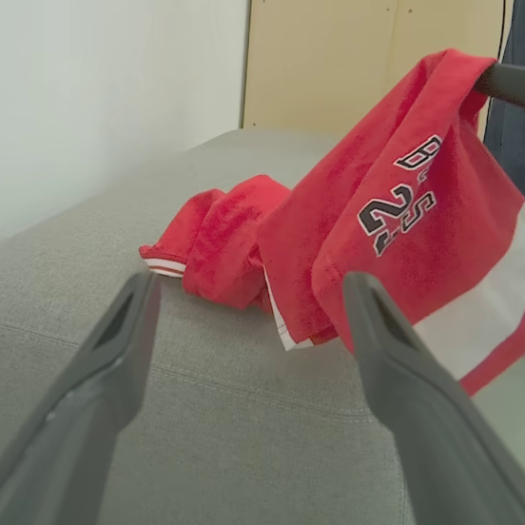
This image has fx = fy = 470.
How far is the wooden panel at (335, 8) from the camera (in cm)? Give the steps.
Physical size ~ 48.1 cm
Edges: (252, 3), (395, 13)
Size in pixels = sqrt((395 - 252)**2 + (13 - 3)**2) = 143 px
Distance from the camera = focal length * physical size / size in pixels = 470 * 48.1 / 143 = 158.1 cm
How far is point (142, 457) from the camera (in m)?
0.397
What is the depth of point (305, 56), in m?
1.627
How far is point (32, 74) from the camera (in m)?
0.820
